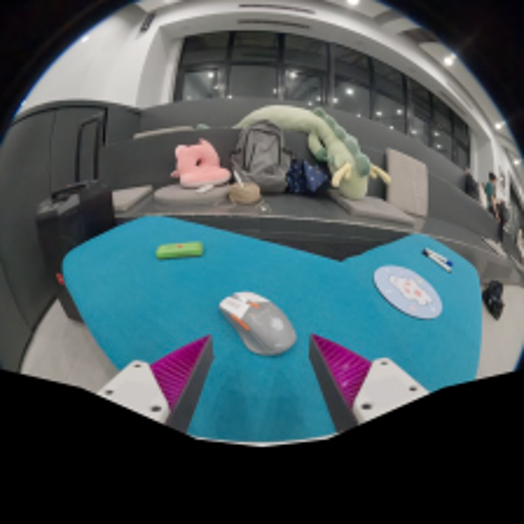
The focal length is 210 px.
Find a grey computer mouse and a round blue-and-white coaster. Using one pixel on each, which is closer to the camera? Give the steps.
Grey computer mouse: at (258, 321), depth ≈ 25.7 cm
Round blue-and-white coaster: at (412, 288), depth ≈ 37.6 cm
Comparison: 25.7 < 37.6
Answer: grey computer mouse
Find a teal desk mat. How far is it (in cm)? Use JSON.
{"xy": [141, 293], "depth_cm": 32.7}
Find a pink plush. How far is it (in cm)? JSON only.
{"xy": [200, 160], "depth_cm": 107.2}
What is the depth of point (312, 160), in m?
1.166
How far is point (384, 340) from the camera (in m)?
0.263
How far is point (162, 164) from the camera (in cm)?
111.4
